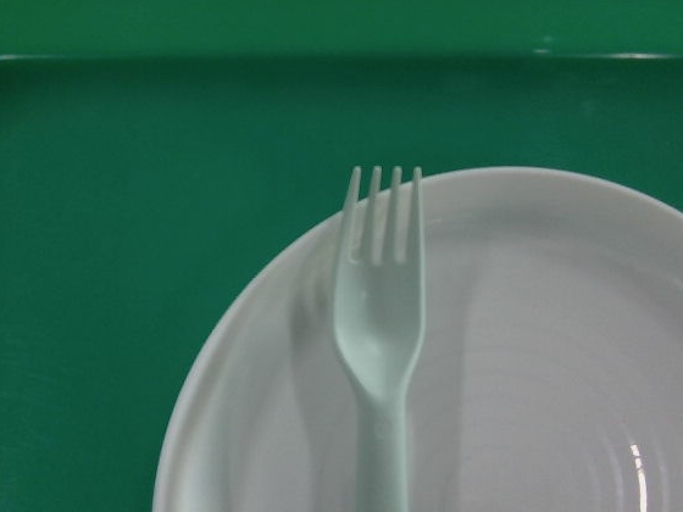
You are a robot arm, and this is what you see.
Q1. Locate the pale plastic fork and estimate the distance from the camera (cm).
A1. (377, 322), 16cm

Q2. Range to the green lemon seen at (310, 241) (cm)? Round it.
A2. Not in frame.

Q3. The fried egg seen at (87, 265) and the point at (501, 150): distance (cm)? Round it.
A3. No fried egg in view.

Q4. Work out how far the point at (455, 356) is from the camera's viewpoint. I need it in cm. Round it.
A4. About 16cm.

